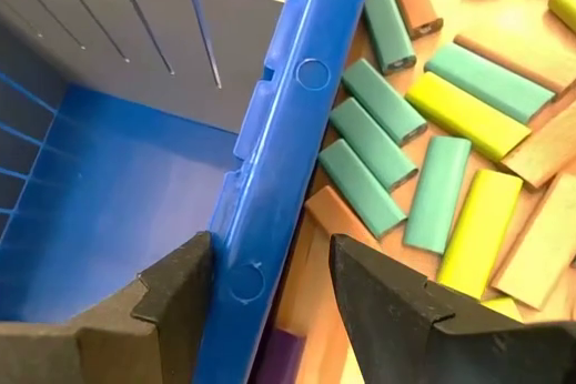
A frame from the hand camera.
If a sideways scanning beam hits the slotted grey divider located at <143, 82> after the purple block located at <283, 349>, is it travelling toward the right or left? left
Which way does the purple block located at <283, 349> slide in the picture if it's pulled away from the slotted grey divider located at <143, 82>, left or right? right
